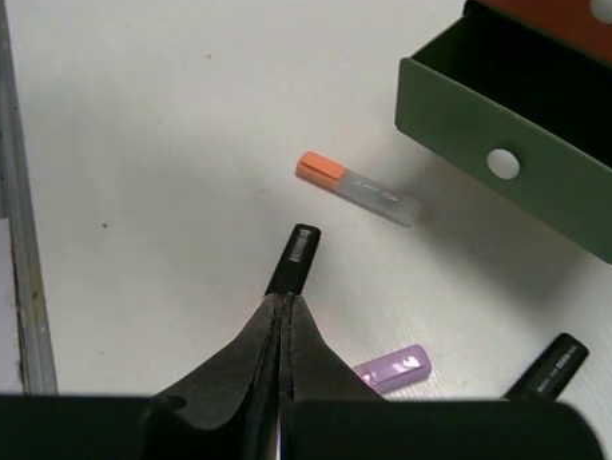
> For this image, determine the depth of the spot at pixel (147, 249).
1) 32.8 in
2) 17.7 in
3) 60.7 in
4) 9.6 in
2
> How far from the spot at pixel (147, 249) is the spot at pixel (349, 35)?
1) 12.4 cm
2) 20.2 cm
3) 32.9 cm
3
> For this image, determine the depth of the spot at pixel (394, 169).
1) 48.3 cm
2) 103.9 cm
1
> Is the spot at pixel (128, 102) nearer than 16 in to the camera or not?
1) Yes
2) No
2
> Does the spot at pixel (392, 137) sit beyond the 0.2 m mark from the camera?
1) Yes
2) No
1
